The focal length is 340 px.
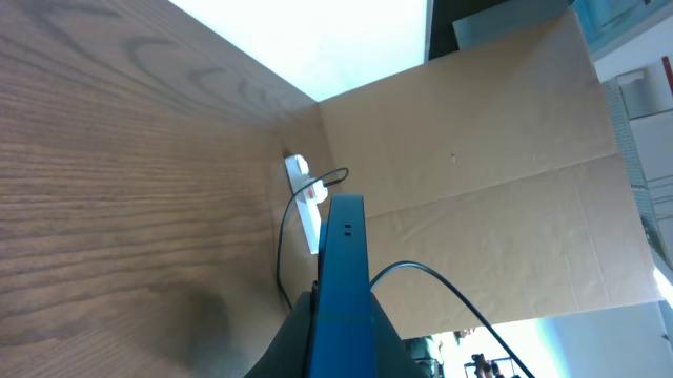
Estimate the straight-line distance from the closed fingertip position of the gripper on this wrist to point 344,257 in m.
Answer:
0.015

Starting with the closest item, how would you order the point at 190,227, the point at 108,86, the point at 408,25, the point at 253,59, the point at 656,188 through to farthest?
the point at 108,86, the point at 190,227, the point at 253,59, the point at 408,25, the point at 656,188

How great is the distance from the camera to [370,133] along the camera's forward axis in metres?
1.080

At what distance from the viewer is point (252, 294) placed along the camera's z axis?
458 millimetres

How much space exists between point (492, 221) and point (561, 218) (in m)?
0.175

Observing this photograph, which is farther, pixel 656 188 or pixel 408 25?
pixel 656 188

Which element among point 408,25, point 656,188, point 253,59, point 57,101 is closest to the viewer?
point 57,101

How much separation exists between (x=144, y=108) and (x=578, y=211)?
1.032 m

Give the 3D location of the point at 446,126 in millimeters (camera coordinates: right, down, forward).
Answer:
(317, -186, 1008)

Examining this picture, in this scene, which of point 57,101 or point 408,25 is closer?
point 57,101

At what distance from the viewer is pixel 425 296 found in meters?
1.038

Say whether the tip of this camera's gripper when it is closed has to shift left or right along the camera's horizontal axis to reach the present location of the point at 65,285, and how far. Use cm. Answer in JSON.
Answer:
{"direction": "left", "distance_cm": 18.8}

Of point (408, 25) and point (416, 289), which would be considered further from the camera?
point (416, 289)

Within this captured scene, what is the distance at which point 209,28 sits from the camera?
54.2 centimetres

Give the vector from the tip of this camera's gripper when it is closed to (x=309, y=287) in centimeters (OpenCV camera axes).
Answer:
(-5.5, 15.2, 55.3)

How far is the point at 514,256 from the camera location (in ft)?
3.181

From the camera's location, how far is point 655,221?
2660 mm

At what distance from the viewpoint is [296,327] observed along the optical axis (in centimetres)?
7.1

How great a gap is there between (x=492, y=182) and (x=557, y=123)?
229 millimetres

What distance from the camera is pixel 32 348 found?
20.6 centimetres

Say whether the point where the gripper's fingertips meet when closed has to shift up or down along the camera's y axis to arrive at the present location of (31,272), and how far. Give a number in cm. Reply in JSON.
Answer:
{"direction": "down", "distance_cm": 2.0}

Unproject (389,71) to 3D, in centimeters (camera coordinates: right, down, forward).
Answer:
(15.2, -35.5, 102.9)

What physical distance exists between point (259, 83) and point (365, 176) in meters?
0.500

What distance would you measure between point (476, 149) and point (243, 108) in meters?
0.692

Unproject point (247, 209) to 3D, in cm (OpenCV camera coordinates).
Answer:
(-13.6, 3.0, 50.7)

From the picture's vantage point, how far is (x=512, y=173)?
37.88 inches

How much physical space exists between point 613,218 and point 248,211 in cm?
94.4
